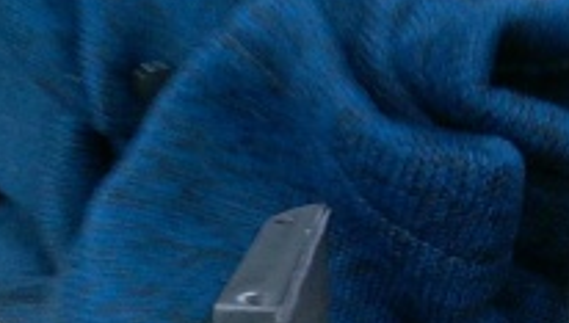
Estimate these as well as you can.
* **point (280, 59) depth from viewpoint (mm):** 109
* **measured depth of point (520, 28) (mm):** 92
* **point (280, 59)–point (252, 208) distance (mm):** 29
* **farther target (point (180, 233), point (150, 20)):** point (150, 20)
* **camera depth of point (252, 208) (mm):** 118
